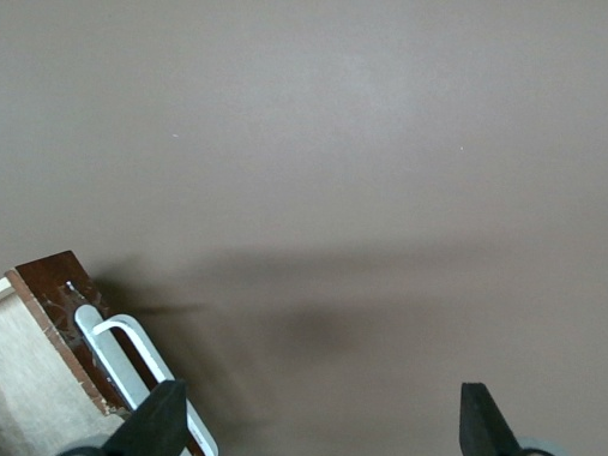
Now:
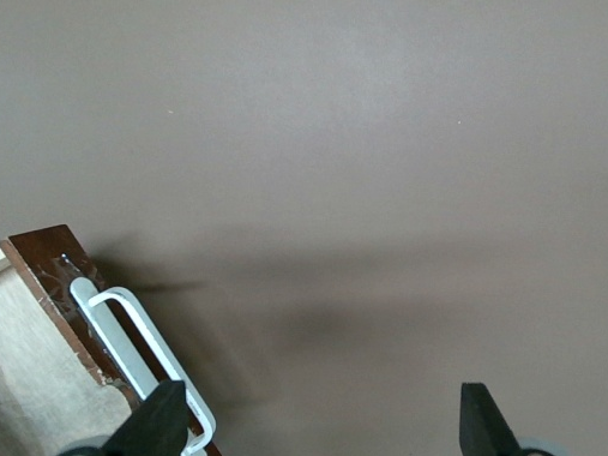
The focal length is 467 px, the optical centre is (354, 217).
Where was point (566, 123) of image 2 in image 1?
[567, 149]
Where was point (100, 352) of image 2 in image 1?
[104, 381]
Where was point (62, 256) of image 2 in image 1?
[67, 283]
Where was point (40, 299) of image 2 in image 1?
[45, 329]
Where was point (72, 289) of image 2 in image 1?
[77, 318]
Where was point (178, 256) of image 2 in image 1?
[180, 278]
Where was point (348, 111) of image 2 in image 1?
[351, 136]
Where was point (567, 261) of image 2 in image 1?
[568, 285]
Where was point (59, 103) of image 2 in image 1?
[64, 127]
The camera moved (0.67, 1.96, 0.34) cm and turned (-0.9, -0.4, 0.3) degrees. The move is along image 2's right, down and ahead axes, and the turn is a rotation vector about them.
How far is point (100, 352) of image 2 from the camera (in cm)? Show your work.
In image 1: (104, 381)
Lens distortion: small
With the camera's turn undone = (104, 381) rotated by (0.9, 0.4, -0.3) degrees = (110, 374)
Shift in y = 374 - 352 = 22 px
Pixels from centre = 374 - 217 = 157 px
Depth = (focal length * move down - pixels from centre * move ahead) / shift = (467 * 1.96 - 157 * 0.34) / 22 = (915.32 - 53.38) / 22 = 861.94 / 22 = 39.2 cm
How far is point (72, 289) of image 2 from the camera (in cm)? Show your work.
In image 1: (77, 318)
Lens distortion: small
With the camera's turn undone = (77, 318) rotated by (0.9, 0.4, -0.3) degrees = (83, 311)
Shift in y = 311 - 289 = 22 px
Pixels from centre = 311 - 217 = 94 px
Depth = (focal length * move down - pixels from centre * move ahead) / shift = (467 * 1.96 - 94 * 0.34) / 22 = (915.32 - 31.96) / 22 = 883.36 / 22 = 40.2 cm
